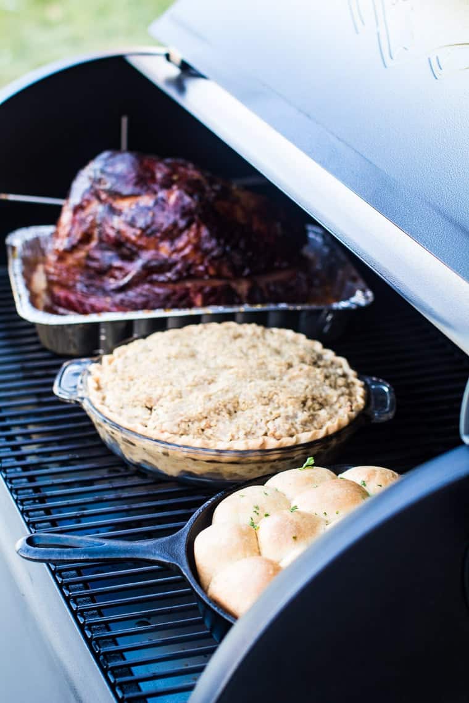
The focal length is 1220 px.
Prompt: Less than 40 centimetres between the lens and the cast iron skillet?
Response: no

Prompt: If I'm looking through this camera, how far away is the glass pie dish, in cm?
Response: approximately 101 centimetres

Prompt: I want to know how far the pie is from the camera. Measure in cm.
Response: approximately 109 centimetres

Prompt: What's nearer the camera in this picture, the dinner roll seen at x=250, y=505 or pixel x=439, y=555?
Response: pixel x=439, y=555

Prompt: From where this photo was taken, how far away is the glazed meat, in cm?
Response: approximately 133 centimetres

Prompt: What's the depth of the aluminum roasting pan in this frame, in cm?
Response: approximately 127 centimetres

